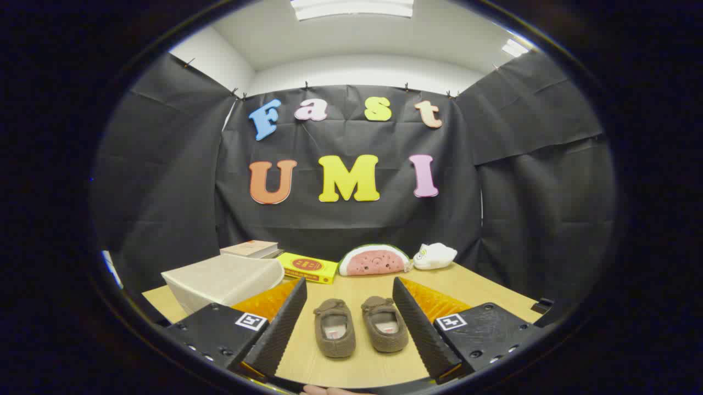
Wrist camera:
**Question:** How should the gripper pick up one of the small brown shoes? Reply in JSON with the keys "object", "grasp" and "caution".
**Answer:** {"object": "small brown shoe", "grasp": "close the jaws gently on both sides of the shoe", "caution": "avoid knocking the other shoe beside it"}

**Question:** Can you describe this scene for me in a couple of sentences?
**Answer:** A two-jawed gripper reaches over a light wooden table holding several items, with a pair of small brown shoes between its jaws. Black cloth hangs around the table, and large colourful letters are fixed to it at the back.

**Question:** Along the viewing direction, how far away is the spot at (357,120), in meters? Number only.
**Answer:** 1.088

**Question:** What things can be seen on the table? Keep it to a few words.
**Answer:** Shoes, boxes, watermelon slice plush, white lumpy item.

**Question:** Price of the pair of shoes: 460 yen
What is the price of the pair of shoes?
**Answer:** The pair of shoes costs 460 yen.

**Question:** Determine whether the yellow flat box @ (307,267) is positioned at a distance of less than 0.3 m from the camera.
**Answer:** no

